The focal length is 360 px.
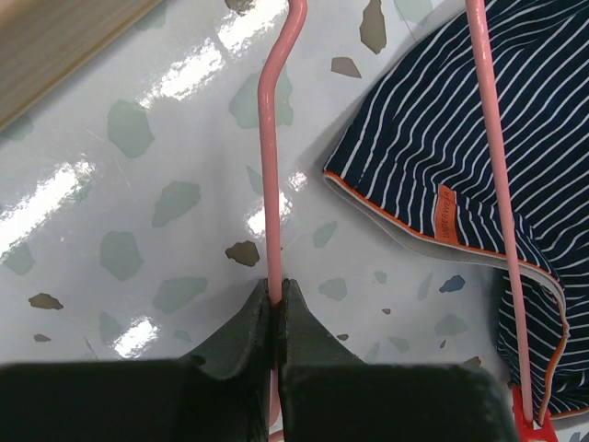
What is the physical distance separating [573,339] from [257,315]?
18.8 centimetres

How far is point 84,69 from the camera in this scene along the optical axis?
113 mm

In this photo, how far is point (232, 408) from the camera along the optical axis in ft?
0.159

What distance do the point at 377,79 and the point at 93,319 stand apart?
144 millimetres

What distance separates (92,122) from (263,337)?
9.0 centimetres

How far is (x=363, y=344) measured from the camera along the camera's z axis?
0.177m

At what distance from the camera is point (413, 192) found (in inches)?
5.99

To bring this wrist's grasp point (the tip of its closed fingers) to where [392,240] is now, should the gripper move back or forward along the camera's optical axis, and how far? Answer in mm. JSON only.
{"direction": "forward", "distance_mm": 19}

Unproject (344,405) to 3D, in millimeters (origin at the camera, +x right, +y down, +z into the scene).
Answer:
(4, 16, 31)

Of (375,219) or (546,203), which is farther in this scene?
(546,203)

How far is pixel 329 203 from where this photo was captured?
15.2 cm

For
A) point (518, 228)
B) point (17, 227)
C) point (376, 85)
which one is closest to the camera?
point (17, 227)

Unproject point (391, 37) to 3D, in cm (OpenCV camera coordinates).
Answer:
(3.7, -7.5, 14.3)

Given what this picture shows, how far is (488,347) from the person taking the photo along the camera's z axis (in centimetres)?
20.6

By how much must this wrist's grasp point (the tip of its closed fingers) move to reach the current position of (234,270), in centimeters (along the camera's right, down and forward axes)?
(-1.9, -0.6, -0.2)

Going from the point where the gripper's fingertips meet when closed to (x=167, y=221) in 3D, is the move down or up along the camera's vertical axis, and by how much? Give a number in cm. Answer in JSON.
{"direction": "up", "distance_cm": 2.5}

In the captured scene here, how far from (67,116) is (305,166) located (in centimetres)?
8.4

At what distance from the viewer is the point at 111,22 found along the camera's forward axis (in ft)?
0.332

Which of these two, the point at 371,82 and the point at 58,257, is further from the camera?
the point at 371,82

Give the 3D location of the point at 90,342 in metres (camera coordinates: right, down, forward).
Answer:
(-0.079, 0.045, 0.134)

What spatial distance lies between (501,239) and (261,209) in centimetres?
10.4

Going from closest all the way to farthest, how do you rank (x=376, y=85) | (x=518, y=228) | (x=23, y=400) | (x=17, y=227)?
(x=23, y=400), (x=17, y=227), (x=376, y=85), (x=518, y=228)

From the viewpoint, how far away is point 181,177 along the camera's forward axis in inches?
5.14

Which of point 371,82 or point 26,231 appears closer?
point 26,231

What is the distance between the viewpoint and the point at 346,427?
29mm

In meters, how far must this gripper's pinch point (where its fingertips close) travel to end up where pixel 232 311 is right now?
0.024

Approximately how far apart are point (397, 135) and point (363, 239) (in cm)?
4.7
